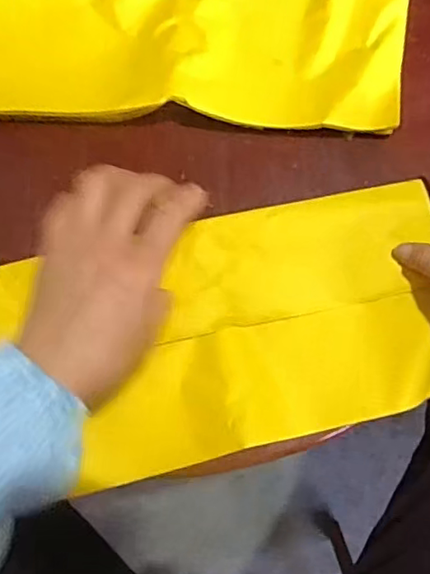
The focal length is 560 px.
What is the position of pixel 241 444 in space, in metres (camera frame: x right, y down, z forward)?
(0.021, 0.120, 0.408)

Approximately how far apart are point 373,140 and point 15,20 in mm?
297

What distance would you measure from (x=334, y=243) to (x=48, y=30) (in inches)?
11.00

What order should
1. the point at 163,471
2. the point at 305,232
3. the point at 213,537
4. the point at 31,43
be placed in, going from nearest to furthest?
1. the point at 163,471
2. the point at 305,232
3. the point at 31,43
4. the point at 213,537

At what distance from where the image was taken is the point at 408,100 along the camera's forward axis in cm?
48.3

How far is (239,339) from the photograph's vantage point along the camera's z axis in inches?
17.21

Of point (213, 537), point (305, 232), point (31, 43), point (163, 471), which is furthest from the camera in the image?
point (213, 537)

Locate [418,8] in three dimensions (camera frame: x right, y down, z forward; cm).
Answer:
(17.4, -22.8, 50.2)

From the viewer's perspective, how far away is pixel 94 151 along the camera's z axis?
48.8 cm

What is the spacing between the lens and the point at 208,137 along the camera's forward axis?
0.494 meters

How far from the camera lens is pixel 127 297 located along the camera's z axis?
337mm

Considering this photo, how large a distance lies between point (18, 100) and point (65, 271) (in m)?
0.200

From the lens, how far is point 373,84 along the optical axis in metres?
0.467

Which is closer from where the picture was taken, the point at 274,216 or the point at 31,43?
the point at 274,216

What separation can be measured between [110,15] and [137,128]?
85 mm

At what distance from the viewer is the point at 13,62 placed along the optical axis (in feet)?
1.622

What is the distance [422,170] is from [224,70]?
0.583 ft

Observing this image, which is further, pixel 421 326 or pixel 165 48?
pixel 165 48

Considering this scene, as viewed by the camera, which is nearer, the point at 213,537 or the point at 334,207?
the point at 334,207

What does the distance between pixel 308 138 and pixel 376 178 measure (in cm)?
6.5

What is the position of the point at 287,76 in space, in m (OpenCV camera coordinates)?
(0.061, -0.162, 0.477)

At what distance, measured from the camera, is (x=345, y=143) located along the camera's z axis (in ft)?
1.583

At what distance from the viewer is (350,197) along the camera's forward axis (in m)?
0.452
